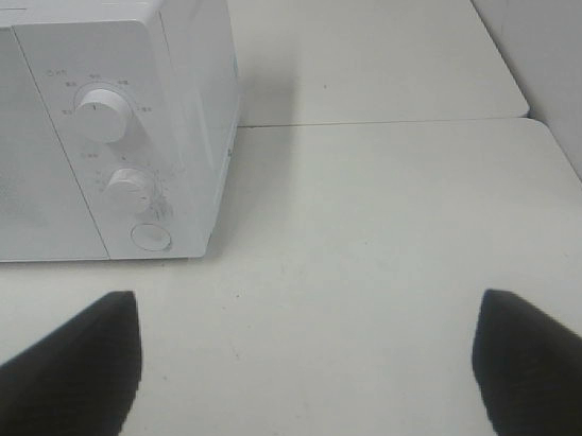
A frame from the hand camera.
Q: What's the extra depth of the spot at (x=581, y=89) beyond the spot at (x=550, y=308)?
A: 111 mm
Q: Need depth of the spot at (x=150, y=275) from the camera.
A: 526 mm
Q: How far would I have to move to get from the spot at (x=581, y=215) to the spot at (x=550, y=308) in a straight line?
A: 135 mm
Q: What's the distance to the spot at (x=3, y=76) from the camera position?
A: 387 mm
Q: Quick one: depth of the spot at (x=397, y=115)?
A: 693 mm
Q: What's the spatial distance between the spot at (x=397, y=115) and the spot at (x=581, y=89)?
A: 214 mm
Q: quick check: the spot at (x=581, y=215) or the spot at (x=354, y=321) closer to cam?
A: the spot at (x=354, y=321)
